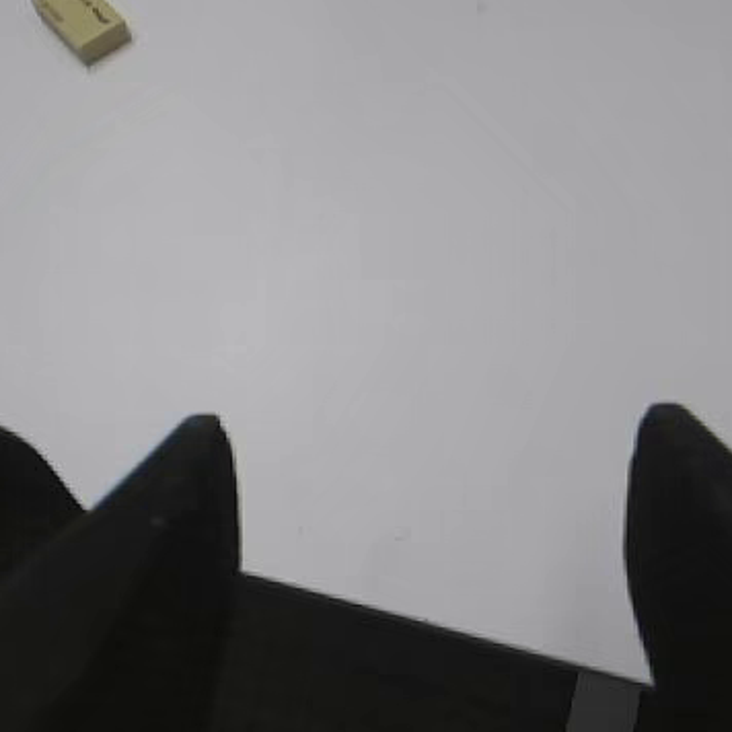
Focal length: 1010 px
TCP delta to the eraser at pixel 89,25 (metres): left by 0.124, up by 0.002, forward by 0.285
